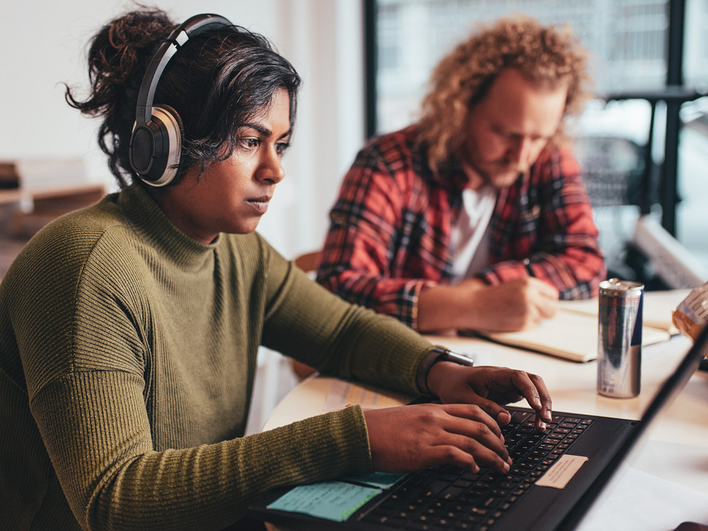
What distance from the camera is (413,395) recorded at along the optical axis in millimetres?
1054

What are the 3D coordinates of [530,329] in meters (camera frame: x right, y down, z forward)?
(0.31, 0.11, 1.31)

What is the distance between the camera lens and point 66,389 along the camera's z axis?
72 cm

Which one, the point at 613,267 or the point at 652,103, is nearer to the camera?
the point at 652,103

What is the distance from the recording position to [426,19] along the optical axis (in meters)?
3.66

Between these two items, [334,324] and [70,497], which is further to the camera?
[334,324]

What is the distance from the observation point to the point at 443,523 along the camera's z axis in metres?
0.64

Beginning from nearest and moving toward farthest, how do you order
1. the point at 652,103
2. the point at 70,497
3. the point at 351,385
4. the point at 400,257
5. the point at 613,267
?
1. the point at 70,497
2. the point at 351,385
3. the point at 400,257
4. the point at 652,103
5. the point at 613,267

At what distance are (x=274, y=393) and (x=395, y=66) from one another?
2091 millimetres

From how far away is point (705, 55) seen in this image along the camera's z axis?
316 centimetres

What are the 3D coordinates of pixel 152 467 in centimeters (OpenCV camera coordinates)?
(-20, 20, 72)

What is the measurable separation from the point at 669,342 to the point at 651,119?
64.3 inches

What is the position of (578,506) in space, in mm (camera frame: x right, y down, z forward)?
(154, 166, 505)

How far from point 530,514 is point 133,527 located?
0.38 m

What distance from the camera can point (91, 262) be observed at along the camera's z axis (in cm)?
79

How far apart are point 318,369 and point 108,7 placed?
70.0 inches

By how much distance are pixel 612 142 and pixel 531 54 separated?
1924mm

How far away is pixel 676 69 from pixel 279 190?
1.94 meters

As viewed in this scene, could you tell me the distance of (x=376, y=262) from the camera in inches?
60.7

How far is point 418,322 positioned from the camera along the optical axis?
1.33 m

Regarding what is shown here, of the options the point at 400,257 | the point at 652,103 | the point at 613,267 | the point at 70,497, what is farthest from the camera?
the point at 613,267

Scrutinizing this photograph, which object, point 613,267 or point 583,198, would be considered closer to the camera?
point 583,198

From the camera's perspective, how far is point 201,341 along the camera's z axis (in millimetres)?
988
